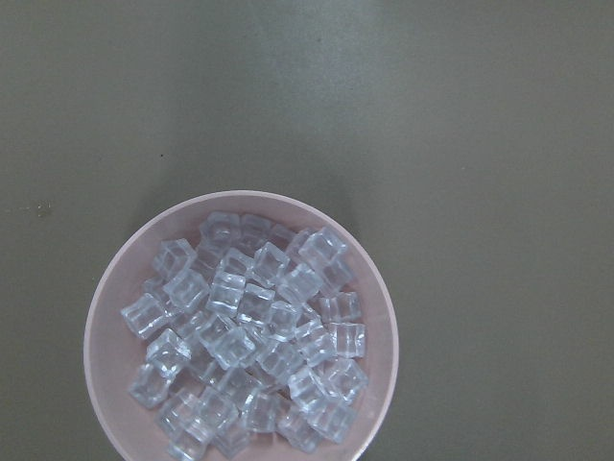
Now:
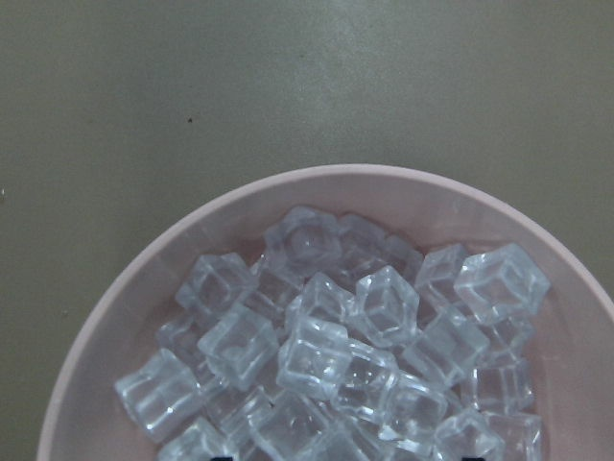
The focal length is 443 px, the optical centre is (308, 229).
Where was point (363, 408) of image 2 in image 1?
[256, 321]
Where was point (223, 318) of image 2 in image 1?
[177, 275]
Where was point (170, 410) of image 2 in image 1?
[150, 325]
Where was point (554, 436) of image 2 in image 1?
[368, 334]
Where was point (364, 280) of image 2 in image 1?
[258, 250]
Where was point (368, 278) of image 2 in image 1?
[261, 248]
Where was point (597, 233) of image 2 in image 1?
[427, 214]
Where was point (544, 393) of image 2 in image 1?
[363, 310]
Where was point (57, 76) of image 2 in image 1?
[77, 133]
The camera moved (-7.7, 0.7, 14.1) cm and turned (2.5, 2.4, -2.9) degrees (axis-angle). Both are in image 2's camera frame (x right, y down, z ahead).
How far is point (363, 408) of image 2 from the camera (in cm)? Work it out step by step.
In image 1: (256, 321)
Lens distortion: small
With the camera's turn undone = (256, 321) rotated by (-2.5, -2.4, 2.9) degrees = (231, 339)
Parallax in x = 231 - 363 = -132 px
Pixels from centre = 231 - 308 = -77 px
Depth = (focal length * move right - pixels from centre * move ahead) / parallax = (443 * (-7.7) - (-77) * 14.1) / (-132) = (-3411.1 - (-1085.7)) / (-132) = -2325.4 / (-132) = 17.6 cm
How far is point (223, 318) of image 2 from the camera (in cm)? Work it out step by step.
In image 1: (177, 275)
Lens distortion: small
With the camera's turn undone = (177, 275) rotated by (-2.5, -2.4, 2.9) degrees = (153, 288)
Parallax in x = 153 - 223 = -70 px
Pixels from centre = 153 - 308 = -155 px
Depth = (focal length * move right - pixels from centre * move ahead) / parallax = (443 * (-7.7) - (-155) * 14.1) / (-70) = (-3411.1 - (-2185.5)) / (-70) = -1225.6 / (-70) = 17.5 cm
